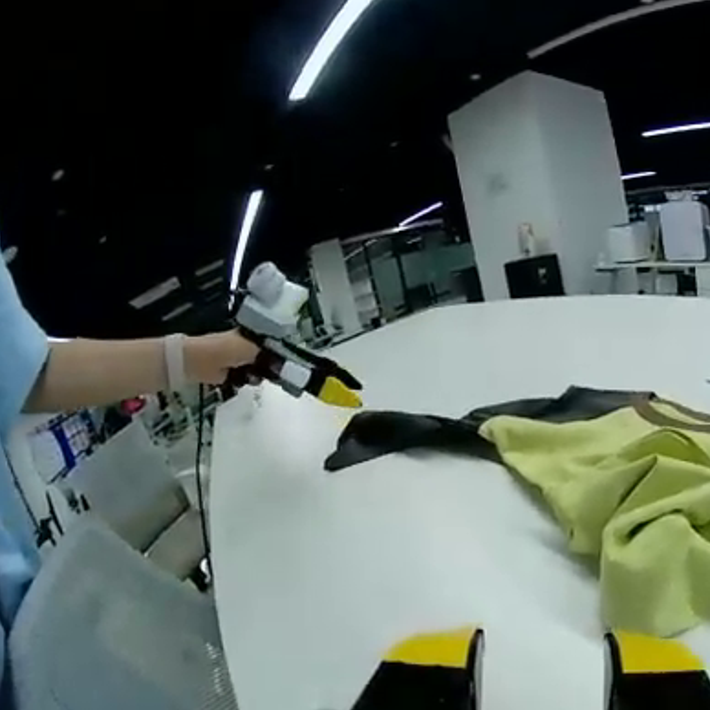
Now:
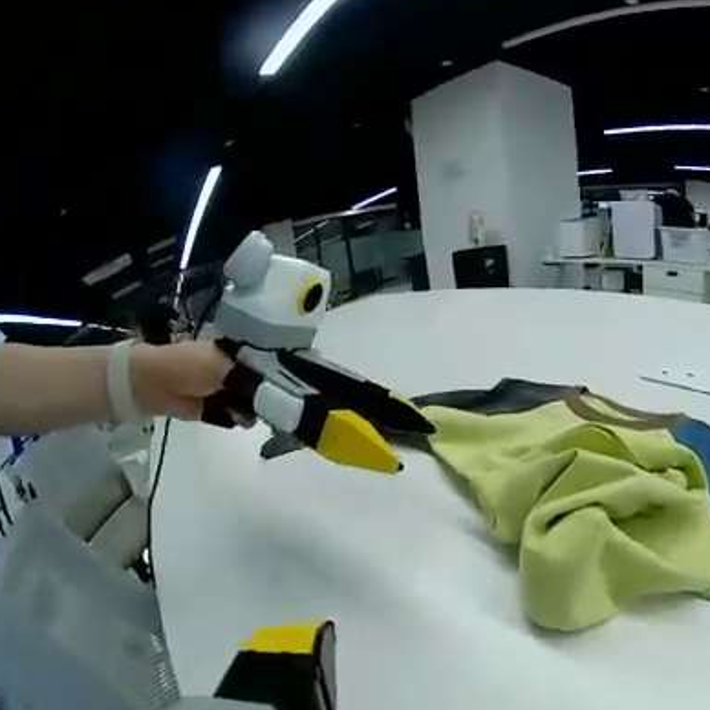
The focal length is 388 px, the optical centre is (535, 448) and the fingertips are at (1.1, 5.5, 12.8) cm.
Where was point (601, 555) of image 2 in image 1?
[684, 563]
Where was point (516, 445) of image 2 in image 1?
[590, 453]
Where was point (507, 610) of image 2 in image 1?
[587, 621]
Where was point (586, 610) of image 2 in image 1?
[667, 620]
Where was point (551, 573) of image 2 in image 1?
[633, 583]
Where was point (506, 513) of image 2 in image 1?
[584, 523]
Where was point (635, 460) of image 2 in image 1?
out of view
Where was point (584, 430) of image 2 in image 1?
[659, 436]
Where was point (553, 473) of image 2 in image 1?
[632, 480]
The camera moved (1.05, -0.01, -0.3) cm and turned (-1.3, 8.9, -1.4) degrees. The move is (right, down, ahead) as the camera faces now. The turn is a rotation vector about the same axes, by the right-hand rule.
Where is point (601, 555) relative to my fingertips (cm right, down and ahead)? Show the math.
In image 1: (684, 563)
Lens distortion: too large to triangulate
Depth by eye ~ 18.7 cm
Right of the camera ~ 3.3 cm
Down from the camera ~ 5.3 cm
From the fingertips = (right, down, depth) - fingertips = (3.3, 5.3, 18.7) - (1.1, 5.5, 12.8) = (2.2, -0.2, 5.9) cm
Between the fingers? no
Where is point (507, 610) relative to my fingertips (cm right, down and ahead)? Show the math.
In image 1: (587, 621)
Lens distortion: too large to triangulate
Depth by eye ~ 20.1 cm
Right of the camera ~ -1.5 cm
Down from the camera ~ 8.9 cm
From the fingertips = (right, down, depth) - fingertips = (-1.5, 8.9, 20.1) - (1.1, 5.5, 12.8) = (-2.6, 3.4, 7.3) cm
Between the fingers? no
